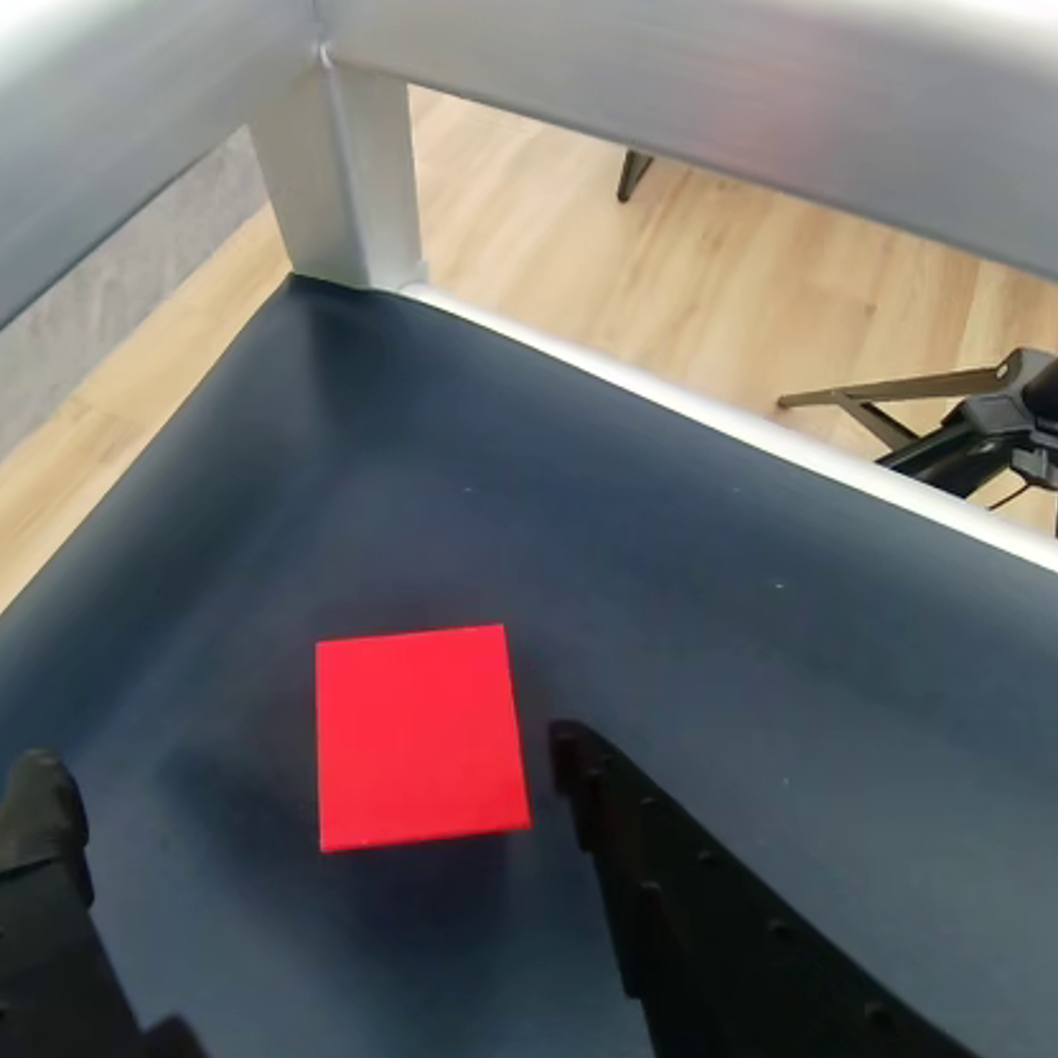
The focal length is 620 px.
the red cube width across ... 3.0 centimetres
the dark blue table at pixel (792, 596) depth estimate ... 12.7 centimetres
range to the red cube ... 9.2 centimetres
